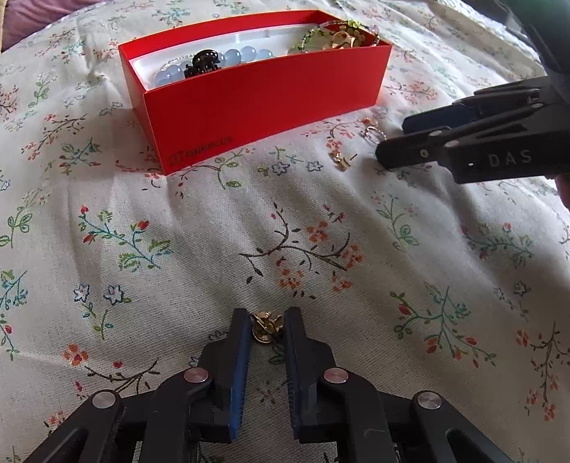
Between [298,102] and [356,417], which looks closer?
[356,417]

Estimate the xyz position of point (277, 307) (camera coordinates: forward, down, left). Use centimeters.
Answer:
(12.3, 3.2, 0.3)

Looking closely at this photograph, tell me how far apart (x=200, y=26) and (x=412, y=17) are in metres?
0.406

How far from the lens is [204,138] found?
16.3 cm

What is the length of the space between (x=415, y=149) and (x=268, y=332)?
12.6 centimetres

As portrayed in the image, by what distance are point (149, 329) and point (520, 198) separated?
0.820 ft

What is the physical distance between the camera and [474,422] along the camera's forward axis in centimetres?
8.8

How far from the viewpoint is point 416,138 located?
0.154 metres

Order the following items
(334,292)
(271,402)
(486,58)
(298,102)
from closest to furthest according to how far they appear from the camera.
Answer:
(271,402) < (334,292) < (298,102) < (486,58)

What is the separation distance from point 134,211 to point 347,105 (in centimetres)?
16.9

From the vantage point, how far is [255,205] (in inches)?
6.00

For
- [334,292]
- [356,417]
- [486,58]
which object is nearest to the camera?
[356,417]

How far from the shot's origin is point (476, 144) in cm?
10.5

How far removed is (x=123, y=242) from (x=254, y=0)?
1.264 ft

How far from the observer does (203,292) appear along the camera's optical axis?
12.2 centimetres

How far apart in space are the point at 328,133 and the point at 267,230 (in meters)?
0.090

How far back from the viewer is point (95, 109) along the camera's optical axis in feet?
0.631

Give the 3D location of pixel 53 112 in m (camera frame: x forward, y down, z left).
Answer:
(0.188, -0.107, 0.202)

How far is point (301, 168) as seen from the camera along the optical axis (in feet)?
0.551

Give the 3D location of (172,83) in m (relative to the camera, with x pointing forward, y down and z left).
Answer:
(0.126, -0.073, 0.054)

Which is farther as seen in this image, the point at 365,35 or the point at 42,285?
the point at 365,35

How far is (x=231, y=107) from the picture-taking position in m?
0.157
